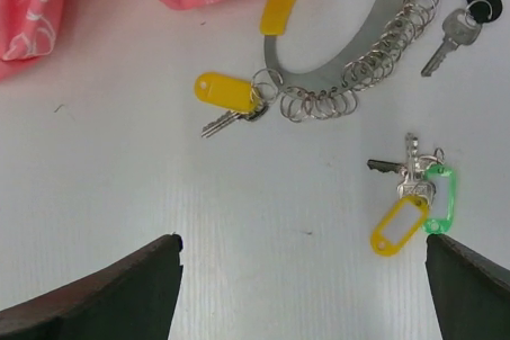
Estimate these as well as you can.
Does dragging the green tag at (440, 175) rightward take it away from the middle of the image?
Answer: Yes.
If this picture were projected onto a translucent screen, which side would the green tag at (440, 175) be on for someone watching from behind it: right or left?
Answer: Left.
